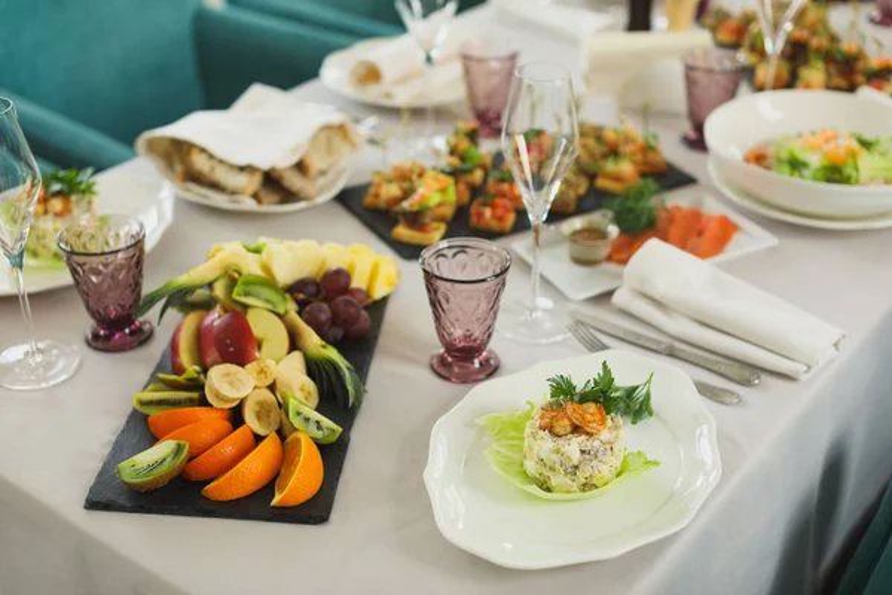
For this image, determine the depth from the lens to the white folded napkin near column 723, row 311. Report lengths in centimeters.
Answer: 141.3cm.
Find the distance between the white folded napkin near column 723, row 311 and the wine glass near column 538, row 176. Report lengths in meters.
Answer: 0.210m.
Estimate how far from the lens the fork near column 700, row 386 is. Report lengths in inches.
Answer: 53.0in.
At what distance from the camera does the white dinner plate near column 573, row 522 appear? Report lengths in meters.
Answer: 1.186m.
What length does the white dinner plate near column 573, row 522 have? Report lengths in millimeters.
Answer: 226mm.
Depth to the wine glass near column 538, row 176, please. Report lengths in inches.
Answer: 55.4in.
